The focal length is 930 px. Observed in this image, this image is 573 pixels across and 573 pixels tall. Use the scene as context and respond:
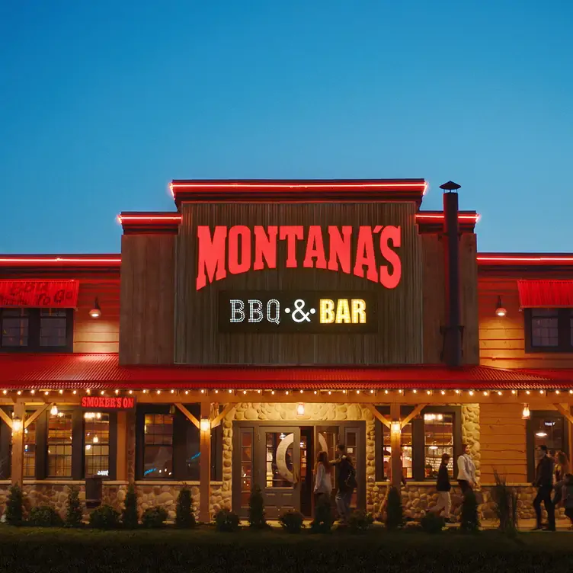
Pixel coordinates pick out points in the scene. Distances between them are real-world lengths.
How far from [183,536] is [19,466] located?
224 inches

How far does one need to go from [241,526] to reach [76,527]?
120 inches

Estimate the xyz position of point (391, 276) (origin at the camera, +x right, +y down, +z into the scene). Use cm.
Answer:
(255, -25, 2255)

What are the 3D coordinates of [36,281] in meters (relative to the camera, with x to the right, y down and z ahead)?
(-6.39, -0.13, 23.69)

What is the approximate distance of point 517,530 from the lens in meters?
16.8

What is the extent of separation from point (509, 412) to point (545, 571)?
837 cm

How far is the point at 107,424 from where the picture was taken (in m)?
22.8

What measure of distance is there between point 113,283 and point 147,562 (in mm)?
10058

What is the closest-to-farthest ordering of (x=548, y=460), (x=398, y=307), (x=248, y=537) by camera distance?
(x=248, y=537)
(x=548, y=460)
(x=398, y=307)

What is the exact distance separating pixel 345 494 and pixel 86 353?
26.0 ft

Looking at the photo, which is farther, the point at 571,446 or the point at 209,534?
the point at 571,446

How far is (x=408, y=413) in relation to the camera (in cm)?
2275

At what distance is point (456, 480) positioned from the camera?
2198 centimetres

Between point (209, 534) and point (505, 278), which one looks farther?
point (505, 278)

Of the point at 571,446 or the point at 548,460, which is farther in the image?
the point at 571,446

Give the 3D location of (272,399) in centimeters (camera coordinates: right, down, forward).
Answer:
(-31, 246, 2016)

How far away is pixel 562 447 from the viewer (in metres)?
23.1

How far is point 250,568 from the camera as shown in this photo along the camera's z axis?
15.2 meters

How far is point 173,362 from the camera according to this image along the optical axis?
22312 millimetres

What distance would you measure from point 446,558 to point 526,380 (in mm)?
6450

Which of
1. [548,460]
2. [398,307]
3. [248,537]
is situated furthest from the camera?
[398,307]

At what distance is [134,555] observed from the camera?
50.0 feet

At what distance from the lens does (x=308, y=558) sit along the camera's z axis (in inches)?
596
